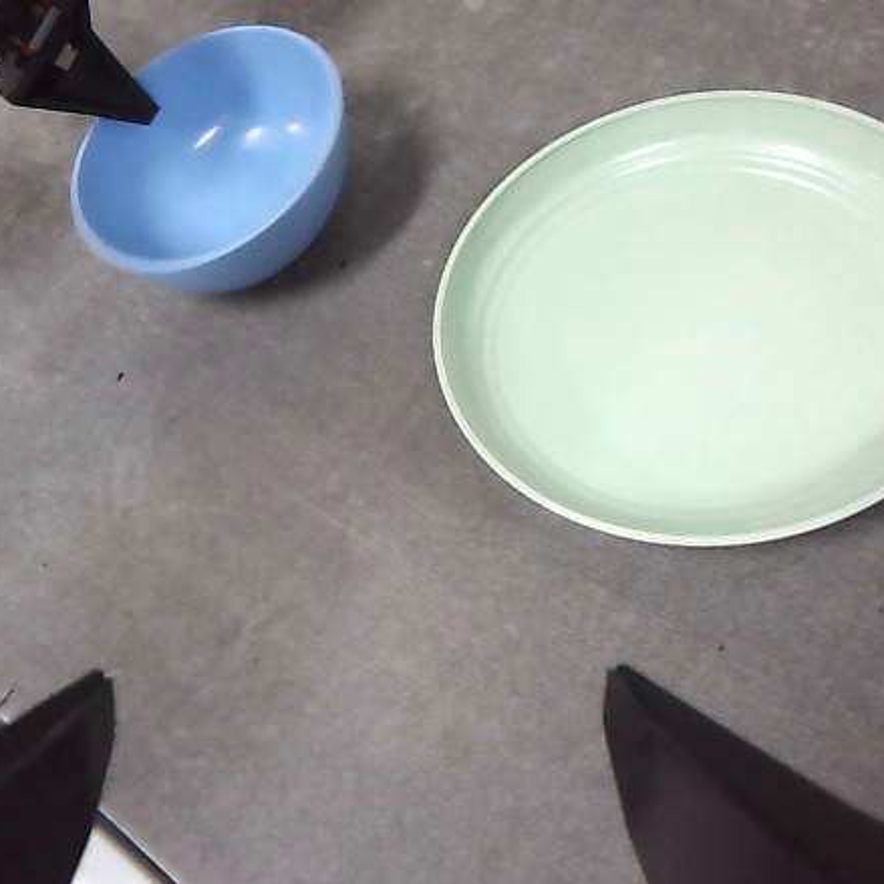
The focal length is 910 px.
What is the remaining forward travel for the fingers to reach the green plate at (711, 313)? (in meters) Projected onto the approach axis, the distance from the fingertips to the green plate comes to 0.258 m.
What is the remaining forward travel for the fingers to reach the blue bowl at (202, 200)? (in meters) Projected onto the approach axis, the distance from the fingertips to the blue bowl comes to 0.383 m.
Looking at the wrist camera feed, what's the up/down separation between the green plate and the gripper's pointing line? (in meters) The up/down offset of the green plate from the tool axis, in the gripper's frame, is 0.003 m up.
You're trying to reach the blue bowl. Move left or right? To reach the blue bowl, the hand has to go left.
Please tell me if, in the camera image, the end effector must shift up or down to be aimed at the blue bowl. To line up on the blue bowl, the camera view shows the gripper should go up.
hmm, the green plate... left of my hand or right? To center on the green plate, the arm must translate right.
